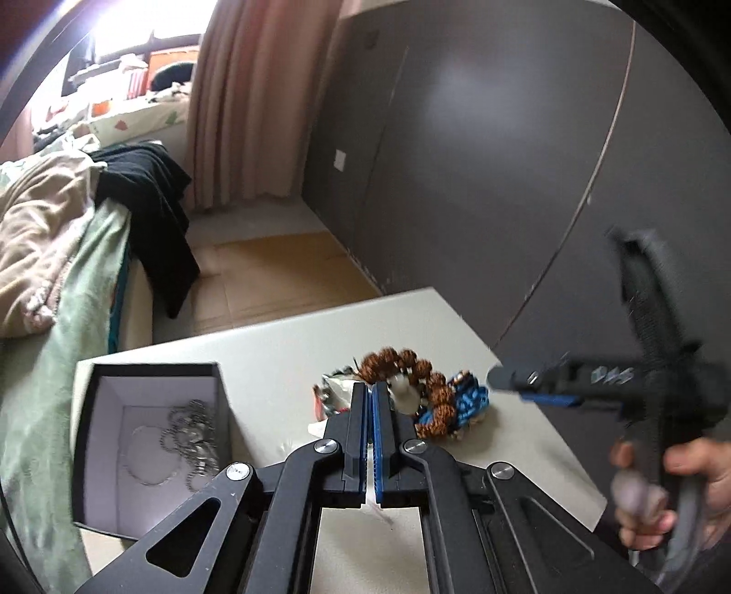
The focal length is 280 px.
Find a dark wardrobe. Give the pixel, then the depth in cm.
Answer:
(480, 160), 59.1 cm

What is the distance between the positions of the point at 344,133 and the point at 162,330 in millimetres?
1078

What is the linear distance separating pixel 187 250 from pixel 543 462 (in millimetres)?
1052

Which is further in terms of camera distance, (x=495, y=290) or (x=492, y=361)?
(x=495, y=290)

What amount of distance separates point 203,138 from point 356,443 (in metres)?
1.464

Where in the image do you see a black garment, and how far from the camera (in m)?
(151, 196), 0.502 m

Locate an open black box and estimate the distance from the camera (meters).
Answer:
[151, 370], 0.144 meters

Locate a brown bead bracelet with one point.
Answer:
(389,359)

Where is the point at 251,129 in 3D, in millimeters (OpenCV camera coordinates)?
(-578, -930, 1077)

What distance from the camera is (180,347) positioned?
218 millimetres

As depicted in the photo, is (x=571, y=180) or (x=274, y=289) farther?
(x=274, y=289)

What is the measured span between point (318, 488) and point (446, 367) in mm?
232

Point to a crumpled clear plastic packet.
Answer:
(333,390)

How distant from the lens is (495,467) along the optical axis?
6.5 centimetres

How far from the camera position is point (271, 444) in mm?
184

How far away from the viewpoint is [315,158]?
133.0 centimetres

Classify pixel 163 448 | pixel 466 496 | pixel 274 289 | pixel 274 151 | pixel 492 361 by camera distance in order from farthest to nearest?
pixel 274 151 > pixel 274 289 > pixel 492 361 > pixel 163 448 > pixel 466 496

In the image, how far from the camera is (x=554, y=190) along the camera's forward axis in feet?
1.491

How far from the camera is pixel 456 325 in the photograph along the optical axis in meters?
0.325

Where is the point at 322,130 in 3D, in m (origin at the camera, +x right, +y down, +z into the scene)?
(-0.234, -0.973, 1.215)

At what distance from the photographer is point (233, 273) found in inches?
38.34

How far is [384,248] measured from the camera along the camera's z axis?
1.015 meters

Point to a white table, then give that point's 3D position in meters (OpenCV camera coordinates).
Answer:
[273, 357], at (-0.084, 0.035, 0.241)
